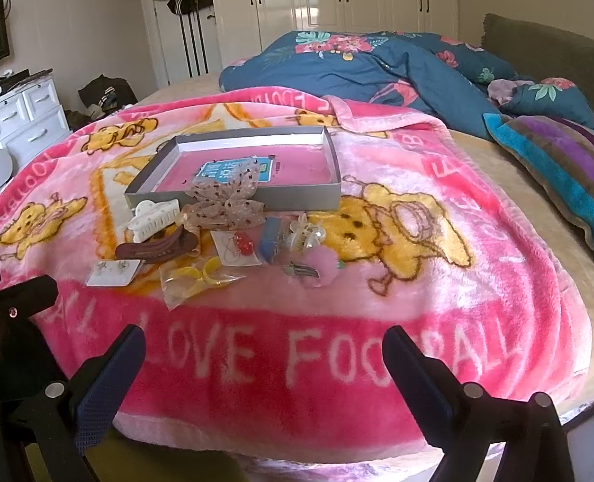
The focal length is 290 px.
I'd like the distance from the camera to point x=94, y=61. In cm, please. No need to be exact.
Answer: 173cm
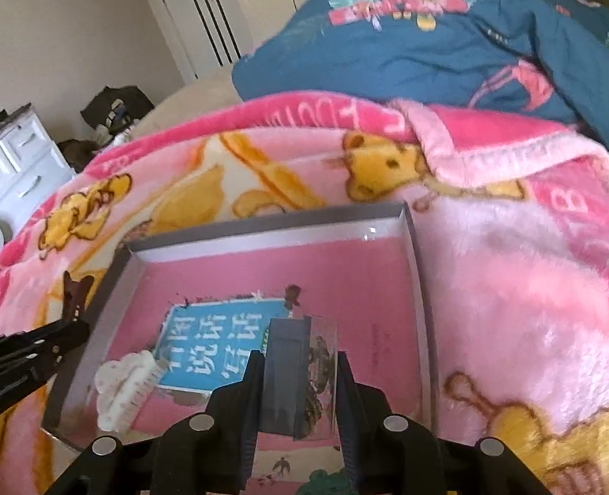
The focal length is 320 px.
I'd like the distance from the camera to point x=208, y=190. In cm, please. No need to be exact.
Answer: 43cm
